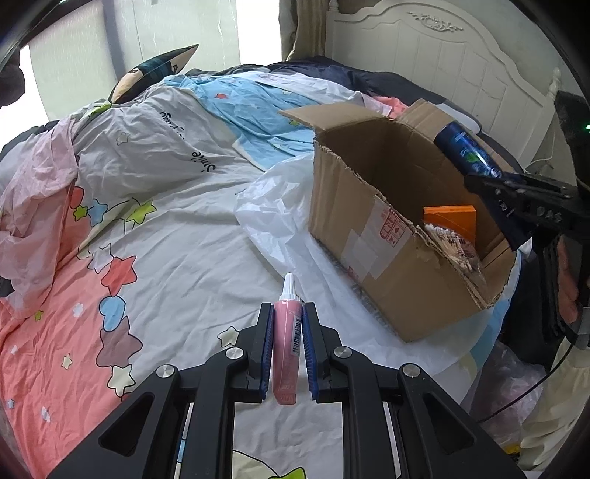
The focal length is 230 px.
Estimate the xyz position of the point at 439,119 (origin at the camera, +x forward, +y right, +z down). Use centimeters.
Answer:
(23.8, 22.8, -19.8)

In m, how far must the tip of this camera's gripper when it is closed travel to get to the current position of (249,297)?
0.167

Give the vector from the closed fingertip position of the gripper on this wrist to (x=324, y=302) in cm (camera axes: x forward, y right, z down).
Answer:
(11.2, 4.1, 2.0)

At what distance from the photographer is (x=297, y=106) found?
21.41 inches

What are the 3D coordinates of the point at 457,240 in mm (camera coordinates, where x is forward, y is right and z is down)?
(186, 176, -13)

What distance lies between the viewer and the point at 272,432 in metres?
0.199

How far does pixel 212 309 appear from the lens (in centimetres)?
28.0

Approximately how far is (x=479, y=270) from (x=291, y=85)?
678mm

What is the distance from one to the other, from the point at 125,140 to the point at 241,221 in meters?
0.323

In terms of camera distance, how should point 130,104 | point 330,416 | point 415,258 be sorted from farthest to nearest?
point 130,104
point 330,416
point 415,258

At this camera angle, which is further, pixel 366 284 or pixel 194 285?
pixel 194 285

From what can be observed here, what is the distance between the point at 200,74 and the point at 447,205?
39.01 inches

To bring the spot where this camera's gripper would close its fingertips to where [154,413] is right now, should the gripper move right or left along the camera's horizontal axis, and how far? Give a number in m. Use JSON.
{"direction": "left", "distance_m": 0.038}

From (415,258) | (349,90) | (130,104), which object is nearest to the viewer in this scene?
(415,258)

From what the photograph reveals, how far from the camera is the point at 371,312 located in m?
0.270

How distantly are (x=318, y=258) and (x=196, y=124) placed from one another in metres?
0.409

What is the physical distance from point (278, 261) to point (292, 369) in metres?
0.176

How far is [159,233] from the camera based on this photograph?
1.145 feet

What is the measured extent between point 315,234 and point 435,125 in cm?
24.9

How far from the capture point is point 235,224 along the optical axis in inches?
14.01

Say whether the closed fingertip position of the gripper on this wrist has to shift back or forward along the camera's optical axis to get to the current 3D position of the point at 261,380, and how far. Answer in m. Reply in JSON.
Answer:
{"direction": "back", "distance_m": 0.060}

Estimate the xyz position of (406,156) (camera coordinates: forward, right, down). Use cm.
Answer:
(28.7, 18.2, -14.6)

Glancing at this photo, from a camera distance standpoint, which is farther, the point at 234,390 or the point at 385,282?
the point at 385,282

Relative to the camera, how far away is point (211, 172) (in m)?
0.435

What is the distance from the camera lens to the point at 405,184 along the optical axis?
0.318m

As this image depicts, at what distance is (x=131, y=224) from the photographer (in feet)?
1.179
